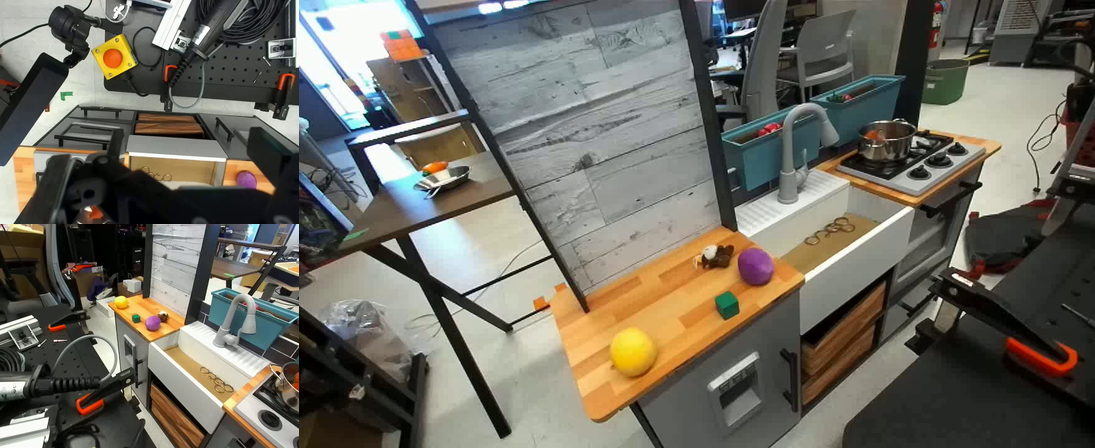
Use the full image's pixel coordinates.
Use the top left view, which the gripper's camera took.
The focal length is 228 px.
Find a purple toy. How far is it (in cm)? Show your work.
Location: (246, 179)
Edge pixels: (236, 178), (256, 180)
Size in pixels = sqrt((256 - 236)**2 + (180 - 178)**2) = 20 px
Actual size ~ 6.6 cm
Distance = focal length * actual size / size in pixels = 228 * 6.6 / 20 = 75.2 cm
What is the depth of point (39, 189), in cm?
9.4
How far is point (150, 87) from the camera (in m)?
0.572
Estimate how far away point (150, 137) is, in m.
0.967
